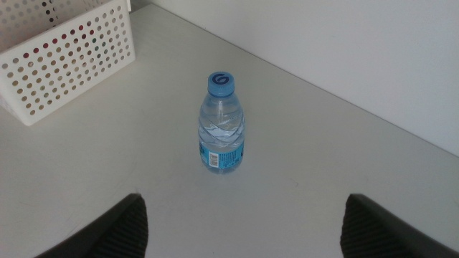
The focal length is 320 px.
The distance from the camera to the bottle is 40.3 centimetres.
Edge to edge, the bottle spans 5.9 centimetres.
